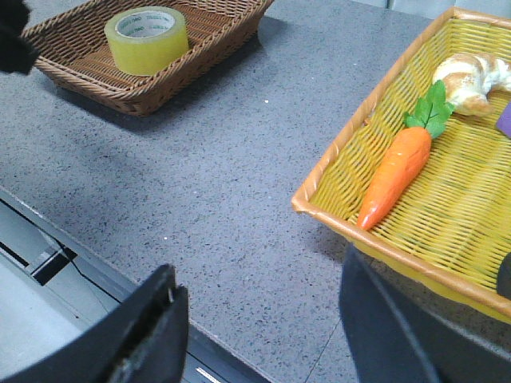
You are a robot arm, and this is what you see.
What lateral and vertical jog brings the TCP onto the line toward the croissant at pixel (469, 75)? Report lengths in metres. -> right: 0.235, then up: 0.027
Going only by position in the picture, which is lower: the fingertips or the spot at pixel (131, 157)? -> The fingertips
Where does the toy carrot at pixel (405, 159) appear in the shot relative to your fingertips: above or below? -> Above
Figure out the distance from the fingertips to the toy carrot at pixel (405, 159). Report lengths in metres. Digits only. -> 0.312
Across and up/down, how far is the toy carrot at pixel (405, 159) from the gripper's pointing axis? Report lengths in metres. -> right: 0.144, then down: 0.044
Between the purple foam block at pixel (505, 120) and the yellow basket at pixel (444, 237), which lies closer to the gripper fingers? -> yellow basket
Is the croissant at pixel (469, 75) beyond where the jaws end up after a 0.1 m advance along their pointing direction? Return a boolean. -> True
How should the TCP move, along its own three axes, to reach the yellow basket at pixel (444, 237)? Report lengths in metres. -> right: 0.170, then down: 0.103, then forward: 0.224
